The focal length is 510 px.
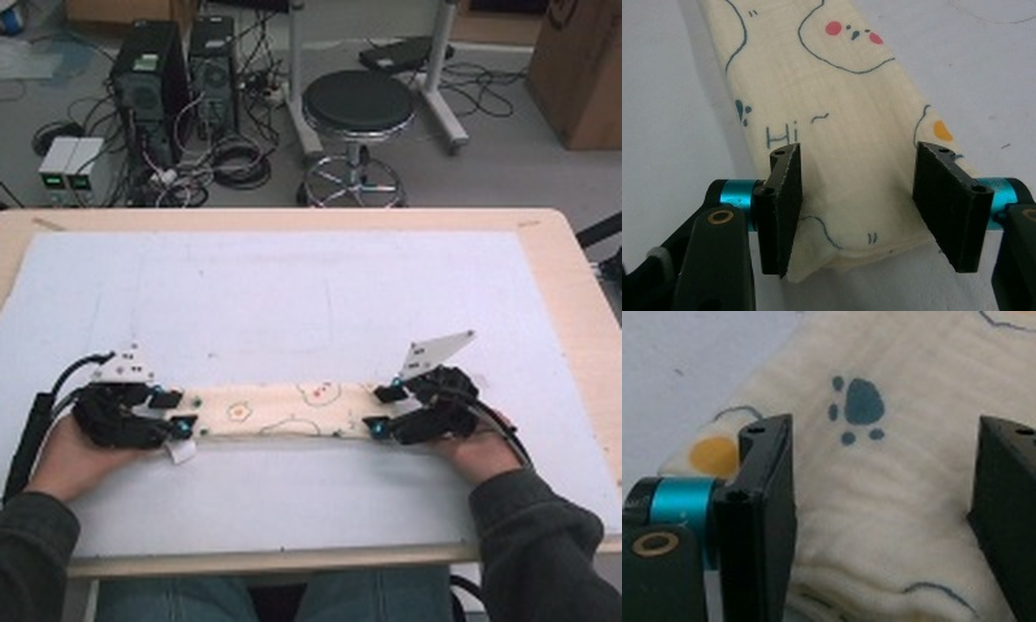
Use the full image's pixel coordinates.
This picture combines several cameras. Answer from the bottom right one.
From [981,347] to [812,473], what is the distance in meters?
0.057

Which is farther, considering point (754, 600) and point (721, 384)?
point (721, 384)

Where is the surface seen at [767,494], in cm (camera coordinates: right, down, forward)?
(-0.9, 0.4, 7.3)

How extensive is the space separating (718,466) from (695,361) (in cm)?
4.9

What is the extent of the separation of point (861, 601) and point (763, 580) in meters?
0.022

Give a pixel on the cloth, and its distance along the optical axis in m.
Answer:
(950, 389), 0.116 m

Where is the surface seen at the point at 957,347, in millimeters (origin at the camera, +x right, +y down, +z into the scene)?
(32, -30, 124)

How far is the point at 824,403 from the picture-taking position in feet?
0.351

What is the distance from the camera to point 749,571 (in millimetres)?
72

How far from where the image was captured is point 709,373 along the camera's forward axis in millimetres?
132

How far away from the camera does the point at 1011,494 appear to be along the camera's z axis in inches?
3.20

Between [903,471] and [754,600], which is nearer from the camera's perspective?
[754,600]

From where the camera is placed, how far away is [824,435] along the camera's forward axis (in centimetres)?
10.3

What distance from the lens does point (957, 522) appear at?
0.315 feet

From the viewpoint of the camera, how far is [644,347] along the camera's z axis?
5.27 inches

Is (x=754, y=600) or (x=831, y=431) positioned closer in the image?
(x=754, y=600)

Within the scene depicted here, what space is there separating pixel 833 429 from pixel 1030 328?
0.063 meters

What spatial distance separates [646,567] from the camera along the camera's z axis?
64 mm
